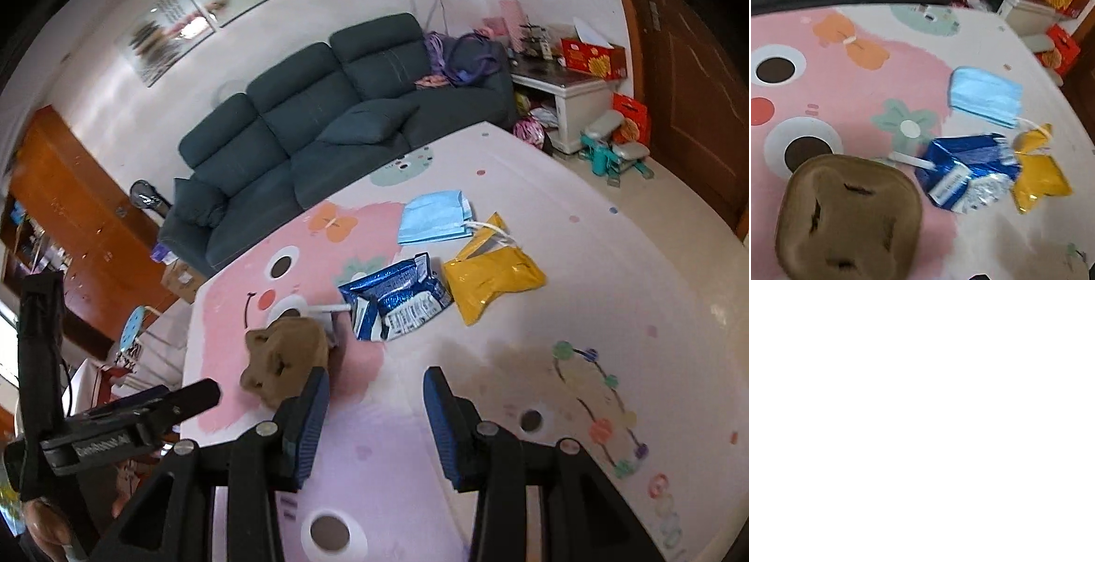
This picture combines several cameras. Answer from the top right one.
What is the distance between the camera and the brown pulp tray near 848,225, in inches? About 6.4 inches
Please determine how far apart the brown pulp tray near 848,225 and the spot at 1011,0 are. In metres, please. About 1.530 metres
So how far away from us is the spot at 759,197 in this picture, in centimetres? About 20.1 centimetres
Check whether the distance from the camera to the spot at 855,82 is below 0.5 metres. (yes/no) Yes
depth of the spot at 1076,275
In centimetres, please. About 28.4 centimetres
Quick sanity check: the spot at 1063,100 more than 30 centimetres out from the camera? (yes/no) Yes
